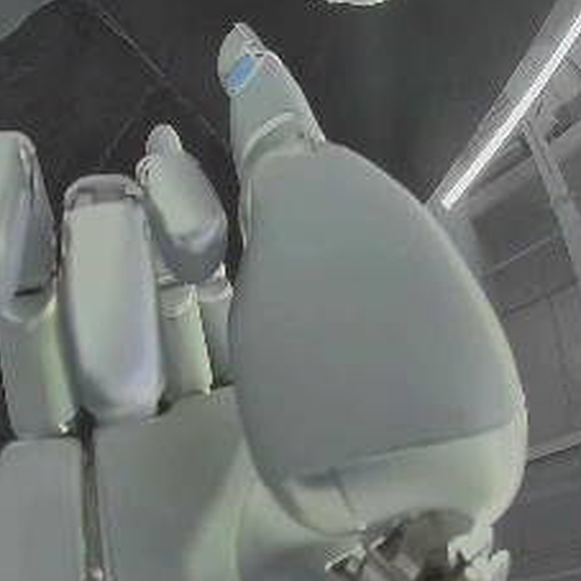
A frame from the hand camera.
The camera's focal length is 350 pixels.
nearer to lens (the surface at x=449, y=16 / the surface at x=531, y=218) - the surface at x=449, y=16
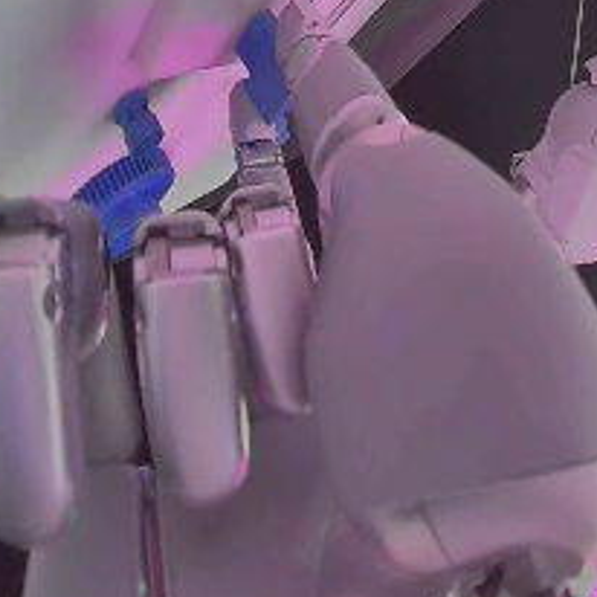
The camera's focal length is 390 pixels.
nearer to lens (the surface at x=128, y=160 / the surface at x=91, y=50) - the surface at x=91, y=50
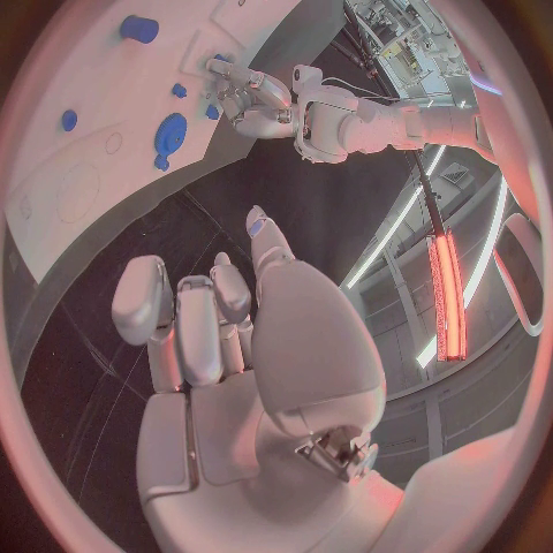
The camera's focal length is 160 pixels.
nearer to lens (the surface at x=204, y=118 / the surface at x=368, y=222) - the surface at x=204, y=118
